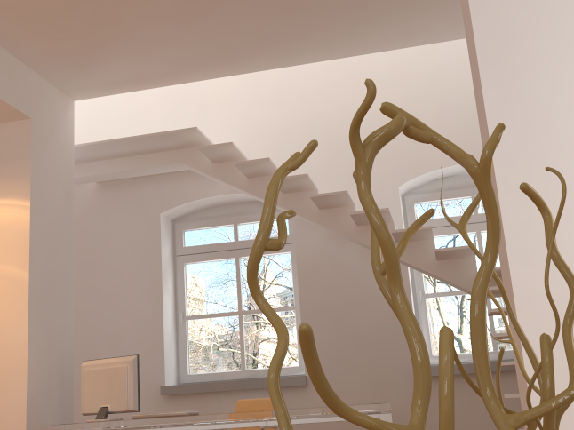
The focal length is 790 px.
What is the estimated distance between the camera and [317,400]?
694 centimetres

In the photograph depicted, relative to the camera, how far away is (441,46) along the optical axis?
7.37m

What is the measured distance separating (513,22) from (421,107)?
4127mm

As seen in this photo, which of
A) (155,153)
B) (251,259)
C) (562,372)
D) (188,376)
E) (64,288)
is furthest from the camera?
(188,376)

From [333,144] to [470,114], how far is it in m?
1.27

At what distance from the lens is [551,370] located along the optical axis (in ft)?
2.64

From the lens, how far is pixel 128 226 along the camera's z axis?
766 cm

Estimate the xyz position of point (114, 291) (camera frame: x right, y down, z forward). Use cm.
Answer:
(-166, 73, 754)

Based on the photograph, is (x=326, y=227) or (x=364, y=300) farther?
(x=364, y=300)

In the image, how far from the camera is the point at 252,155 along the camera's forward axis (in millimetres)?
7537

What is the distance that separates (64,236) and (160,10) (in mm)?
2066

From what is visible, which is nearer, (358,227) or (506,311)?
(506,311)

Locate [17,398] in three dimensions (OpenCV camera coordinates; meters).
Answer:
(-1.87, 1.27, 5.47)

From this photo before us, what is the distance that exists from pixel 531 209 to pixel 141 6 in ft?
10.5

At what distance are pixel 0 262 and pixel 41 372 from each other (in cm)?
85

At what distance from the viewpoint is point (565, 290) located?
2.93 m

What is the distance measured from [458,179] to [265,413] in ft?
11.2

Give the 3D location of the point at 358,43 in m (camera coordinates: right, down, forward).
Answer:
(0.55, -1.32, 5.99)

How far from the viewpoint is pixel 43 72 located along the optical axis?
239 inches

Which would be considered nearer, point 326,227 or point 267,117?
point 326,227

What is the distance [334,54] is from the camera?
6.16 meters

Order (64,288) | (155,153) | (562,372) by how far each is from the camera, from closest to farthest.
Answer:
1. (562,372)
2. (64,288)
3. (155,153)

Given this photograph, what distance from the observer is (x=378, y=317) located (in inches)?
275
